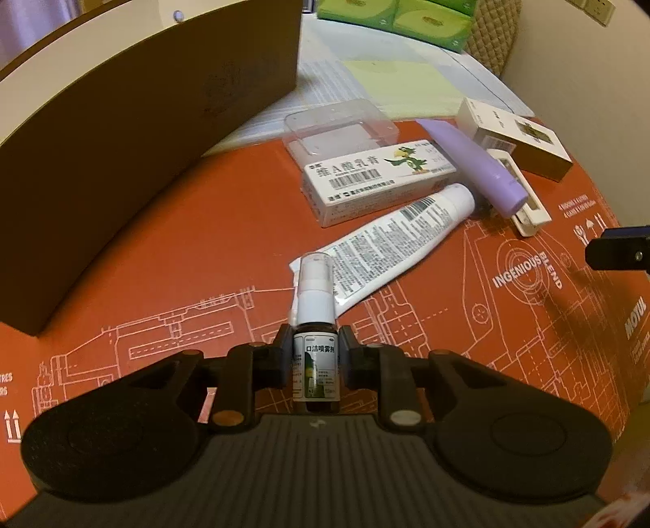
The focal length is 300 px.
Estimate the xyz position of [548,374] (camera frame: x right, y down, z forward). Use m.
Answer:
(0.174, 0.089, 0.165)

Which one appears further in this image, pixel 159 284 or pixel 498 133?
pixel 498 133

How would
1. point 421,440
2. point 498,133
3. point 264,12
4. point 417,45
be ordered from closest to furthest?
point 421,440, point 264,12, point 498,133, point 417,45

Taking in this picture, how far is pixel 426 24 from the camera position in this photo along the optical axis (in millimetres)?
374

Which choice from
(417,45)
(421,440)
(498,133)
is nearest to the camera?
(421,440)

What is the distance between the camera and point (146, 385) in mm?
72

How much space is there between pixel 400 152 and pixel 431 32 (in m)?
0.369

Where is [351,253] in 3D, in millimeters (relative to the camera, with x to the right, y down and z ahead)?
(22, -2, 193)

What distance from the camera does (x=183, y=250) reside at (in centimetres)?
19.1

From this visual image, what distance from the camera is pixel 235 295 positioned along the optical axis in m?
0.180

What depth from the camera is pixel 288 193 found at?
222mm

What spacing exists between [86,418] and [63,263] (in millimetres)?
155

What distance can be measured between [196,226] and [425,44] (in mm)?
484

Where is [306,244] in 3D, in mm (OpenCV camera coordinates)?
(-7, -8, 202)

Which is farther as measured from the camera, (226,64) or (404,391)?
(226,64)

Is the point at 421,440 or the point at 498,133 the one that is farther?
the point at 498,133

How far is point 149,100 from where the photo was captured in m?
0.146

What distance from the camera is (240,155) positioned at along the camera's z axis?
237 mm

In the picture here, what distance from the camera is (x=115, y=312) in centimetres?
16.4

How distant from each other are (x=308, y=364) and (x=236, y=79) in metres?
0.211

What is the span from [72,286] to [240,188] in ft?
0.494

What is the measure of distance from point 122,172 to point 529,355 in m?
0.308

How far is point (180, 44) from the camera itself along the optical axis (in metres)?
0.137
